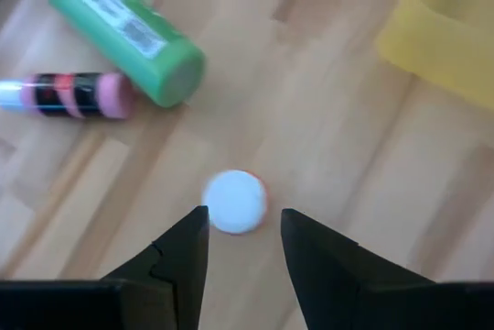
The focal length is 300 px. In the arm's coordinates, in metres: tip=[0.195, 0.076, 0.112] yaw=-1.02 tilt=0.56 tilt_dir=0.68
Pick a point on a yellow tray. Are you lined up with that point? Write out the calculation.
Yellow tray: at (442, 39)
Spot straight below the gripper: (245, 220)
Offset right in the picture ≈ 0.129 m
Offset up in the picture ≈ 0.113 m
Picture right, in the arm's axes = (cos(yaw), sin(yaw)) = (cos(-1.02), sin(-1.02)) = (0.523, -0.852)
Picture up, in the arm's axes = (-sin(yaw), cos(yaw)) = (0.852, 0.523)
Move = offset right * picture right + offset up * picture up = 0.129 * (0.523, -0.852) + 0.113 * (0.852, 0.523) = (0.164, -0.051) m
Goal = tip + move = (0.195, 0.076) + (0.164, -0.051) = (0.359, 0.025) m
Distance to move = sqrt(0.164^2 + (-0.051)^2) = 0.172 m
Lined up (within 0.02 m)? 0.172 >= 0.02, so no
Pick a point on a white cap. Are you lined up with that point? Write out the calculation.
White cap: at (7, 88)
Spot straight below the gripper: (245, 220)
Offset right in the picture ≈ -0.174 m
Offset up in the picture ≈ 0.100 m
Picture right, in the arm's axes = (cos(yaw), sin(yaw)) = (cos(-1.02), sin(-1.02)) = (0.523, -0.852)
Picture up, in the arm's axes = (-sin(yaw), cos(yaw)) = (0.852, 0.523)
Move = offset right * picture right + offset up * picture up = -0.174 * (0.523, -0.852) + 0.100 * (0.852, 0.523) = (-0.006, 0.201) m
Goal = tip + move = (0.195, 0.076) + (-0.006, 0.201) = (0.189, 0.277) m
Distance to move = sqrt((-0.006)^2 + 0.201^2) = 0.201 m
Lined up (within 0.02 m)? 0.201 >= 0.02, so no
